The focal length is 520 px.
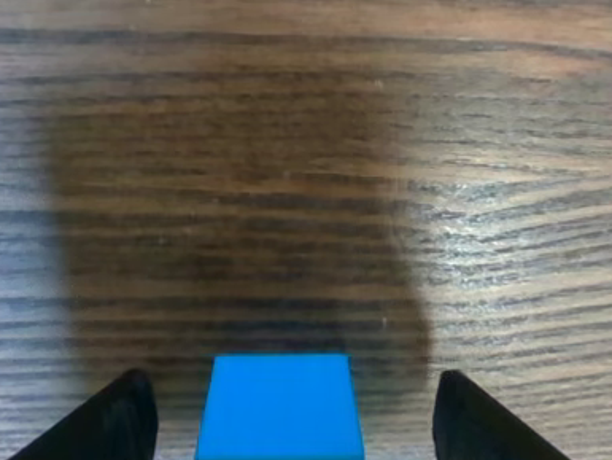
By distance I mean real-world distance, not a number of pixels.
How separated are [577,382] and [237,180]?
0.080 m

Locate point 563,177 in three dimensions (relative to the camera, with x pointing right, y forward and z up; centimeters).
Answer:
(4.5, 9.0, 0.9)

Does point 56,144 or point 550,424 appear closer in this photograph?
point 56,144

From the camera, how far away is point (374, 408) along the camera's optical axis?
0.105 metres

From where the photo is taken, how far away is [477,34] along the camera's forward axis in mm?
82

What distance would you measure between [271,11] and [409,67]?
0.92 inches

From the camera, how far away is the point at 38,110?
82 mm

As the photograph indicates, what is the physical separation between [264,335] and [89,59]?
5.6 centimetres

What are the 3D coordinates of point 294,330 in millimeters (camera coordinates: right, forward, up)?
(-2, 98, -19)

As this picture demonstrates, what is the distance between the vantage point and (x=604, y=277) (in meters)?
0.097

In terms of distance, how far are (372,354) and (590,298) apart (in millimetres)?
43

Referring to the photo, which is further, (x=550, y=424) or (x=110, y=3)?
(x=550, y=424)

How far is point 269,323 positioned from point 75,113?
4.9cm

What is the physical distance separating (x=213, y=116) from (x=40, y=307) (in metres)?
0.048

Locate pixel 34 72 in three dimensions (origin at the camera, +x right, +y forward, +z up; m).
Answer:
(-0.042, 0.080, 0.024)

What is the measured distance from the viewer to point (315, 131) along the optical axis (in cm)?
8.5

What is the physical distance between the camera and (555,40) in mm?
83

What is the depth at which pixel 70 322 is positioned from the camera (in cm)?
9.5

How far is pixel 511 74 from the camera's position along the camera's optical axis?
0.084 meters

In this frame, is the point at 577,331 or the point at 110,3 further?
the point at 577,331

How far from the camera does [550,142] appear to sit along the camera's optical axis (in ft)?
0.290
